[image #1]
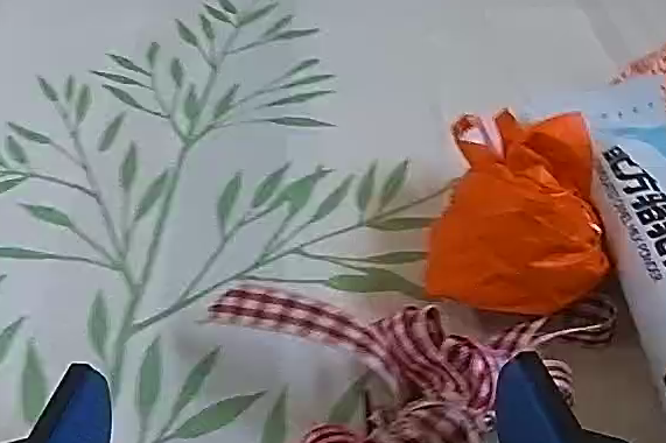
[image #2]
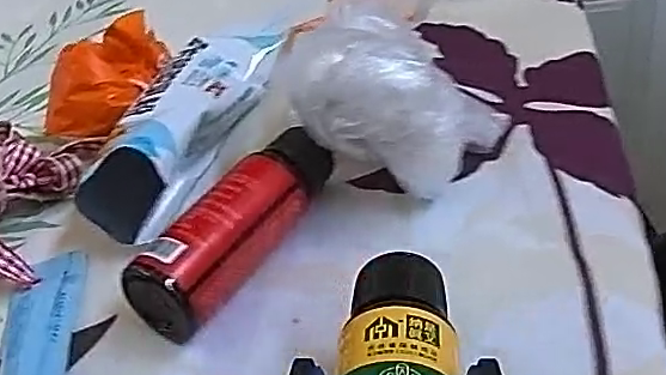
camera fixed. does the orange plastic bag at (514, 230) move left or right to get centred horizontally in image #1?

Left

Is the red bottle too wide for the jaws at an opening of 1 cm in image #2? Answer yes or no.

Yes

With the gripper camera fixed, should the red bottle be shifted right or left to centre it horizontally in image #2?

Right

